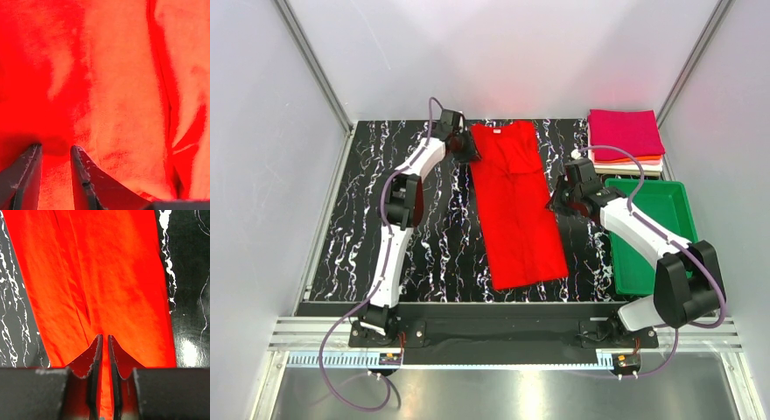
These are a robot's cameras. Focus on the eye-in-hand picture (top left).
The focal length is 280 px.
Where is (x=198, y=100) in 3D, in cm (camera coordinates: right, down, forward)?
(6.4, -0.3, 20.9)

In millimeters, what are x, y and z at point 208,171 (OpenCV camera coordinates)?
(80, 52, 232)

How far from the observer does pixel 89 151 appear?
0.161m

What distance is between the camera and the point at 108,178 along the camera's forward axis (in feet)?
0.315

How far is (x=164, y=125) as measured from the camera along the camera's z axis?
0.656 feet

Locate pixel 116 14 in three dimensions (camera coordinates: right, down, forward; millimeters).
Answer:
(6, -49, 157)

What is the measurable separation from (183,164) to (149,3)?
11.7cm

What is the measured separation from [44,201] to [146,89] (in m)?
0.093

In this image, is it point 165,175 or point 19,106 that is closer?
point 19,106

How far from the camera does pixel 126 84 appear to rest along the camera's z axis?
172mm

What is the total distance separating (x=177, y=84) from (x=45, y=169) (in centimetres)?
10.4

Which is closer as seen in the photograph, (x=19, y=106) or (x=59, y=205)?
(x=19, y=106)

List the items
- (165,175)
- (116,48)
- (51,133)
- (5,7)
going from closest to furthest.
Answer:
(5,7)
(51,133)
(116,48)
(165,175)

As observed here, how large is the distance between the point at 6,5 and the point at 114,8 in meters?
0.062

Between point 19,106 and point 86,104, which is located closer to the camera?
point 19,106

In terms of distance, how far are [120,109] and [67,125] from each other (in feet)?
0.129

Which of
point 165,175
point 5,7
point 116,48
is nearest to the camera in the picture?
point 5,7

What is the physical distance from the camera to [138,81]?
0.178m

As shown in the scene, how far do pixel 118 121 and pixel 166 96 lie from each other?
0.145 feet

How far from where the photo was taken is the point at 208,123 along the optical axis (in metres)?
0.220

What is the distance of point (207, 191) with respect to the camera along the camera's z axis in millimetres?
239

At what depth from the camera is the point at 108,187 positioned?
0.087 metres

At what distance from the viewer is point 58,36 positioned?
0.135 m
